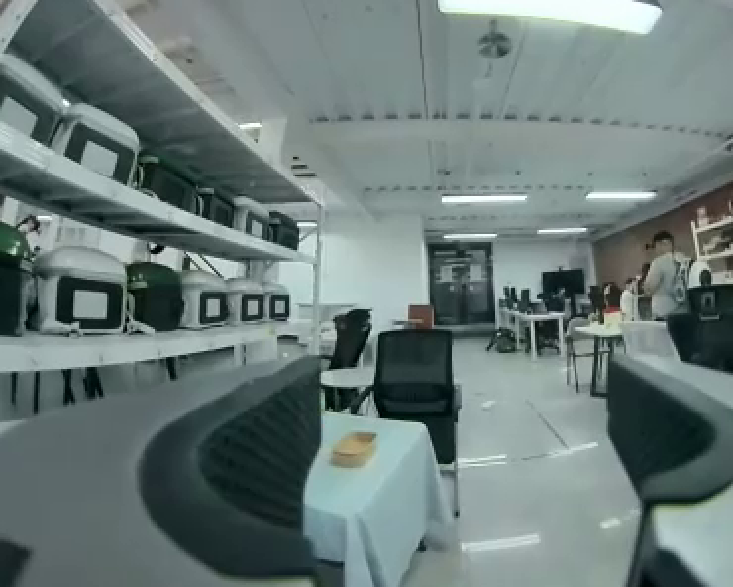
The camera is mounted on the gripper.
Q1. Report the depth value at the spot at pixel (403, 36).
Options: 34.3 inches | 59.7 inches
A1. 59.7 inches

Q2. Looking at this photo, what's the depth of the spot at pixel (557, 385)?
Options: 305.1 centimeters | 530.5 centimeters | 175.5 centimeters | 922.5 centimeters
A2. 305.1 centimeters

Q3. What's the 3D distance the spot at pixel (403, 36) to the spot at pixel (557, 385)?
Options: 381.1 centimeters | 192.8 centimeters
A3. 381.1 centimeters

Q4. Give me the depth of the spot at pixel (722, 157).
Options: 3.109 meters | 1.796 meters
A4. 1.796 meters

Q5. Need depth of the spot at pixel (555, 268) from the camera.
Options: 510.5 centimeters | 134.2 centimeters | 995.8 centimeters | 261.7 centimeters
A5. 510.5 centimeters

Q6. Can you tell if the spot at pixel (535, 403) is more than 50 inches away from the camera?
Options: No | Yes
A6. Yes

